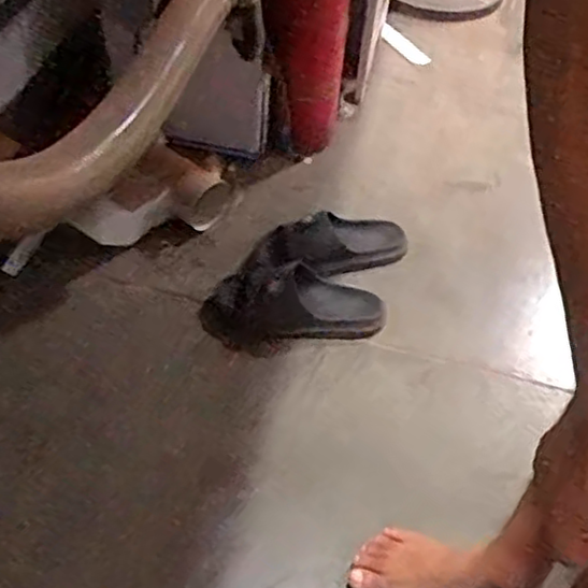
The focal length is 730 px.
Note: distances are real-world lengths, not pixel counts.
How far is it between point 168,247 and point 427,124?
75.4 centimetres

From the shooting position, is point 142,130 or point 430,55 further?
point 430,55

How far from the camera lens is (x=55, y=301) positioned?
1162 millimetres

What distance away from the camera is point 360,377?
3.842ft

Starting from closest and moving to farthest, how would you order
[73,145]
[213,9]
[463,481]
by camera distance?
[73,145] → [213,9] → [463,481]

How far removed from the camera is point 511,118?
1.764m

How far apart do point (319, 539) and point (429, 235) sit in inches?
23.93

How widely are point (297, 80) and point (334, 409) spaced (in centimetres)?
61.4

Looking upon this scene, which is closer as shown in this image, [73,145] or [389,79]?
[73,145]

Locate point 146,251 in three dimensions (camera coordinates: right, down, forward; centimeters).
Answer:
(-25.9, -7.6, 129.0)

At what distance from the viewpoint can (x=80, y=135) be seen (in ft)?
2.517

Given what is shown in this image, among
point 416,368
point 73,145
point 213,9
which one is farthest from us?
point 416,368

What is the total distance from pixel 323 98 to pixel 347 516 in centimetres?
79.1

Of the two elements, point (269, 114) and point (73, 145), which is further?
point (269, 114)

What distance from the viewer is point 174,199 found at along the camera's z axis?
4.293 ft

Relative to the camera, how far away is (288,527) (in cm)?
99.8

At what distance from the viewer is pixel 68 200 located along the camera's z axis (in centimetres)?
76.7

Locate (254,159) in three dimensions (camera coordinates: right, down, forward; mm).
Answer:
(-75, -253, 1375)

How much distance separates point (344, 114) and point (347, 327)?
0.529 metres

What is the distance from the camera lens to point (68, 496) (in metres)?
0.934

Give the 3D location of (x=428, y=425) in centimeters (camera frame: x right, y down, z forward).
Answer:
(20.7, 20.2, 112.1)

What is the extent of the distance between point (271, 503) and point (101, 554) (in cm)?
23.7

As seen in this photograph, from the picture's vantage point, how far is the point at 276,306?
3.914 feet
